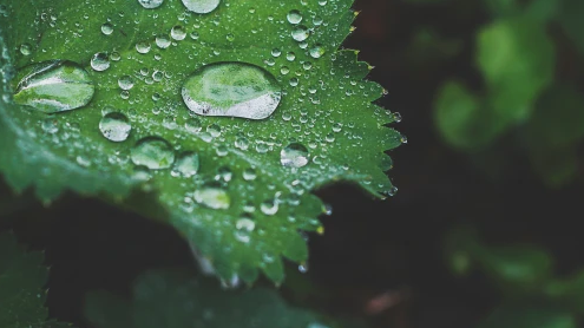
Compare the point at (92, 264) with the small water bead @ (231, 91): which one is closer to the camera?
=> The small water bead @ (231, 91)
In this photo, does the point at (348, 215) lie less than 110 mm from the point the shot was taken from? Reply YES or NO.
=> NO
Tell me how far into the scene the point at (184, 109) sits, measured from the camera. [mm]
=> 163 mm
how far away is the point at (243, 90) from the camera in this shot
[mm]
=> 165 mm
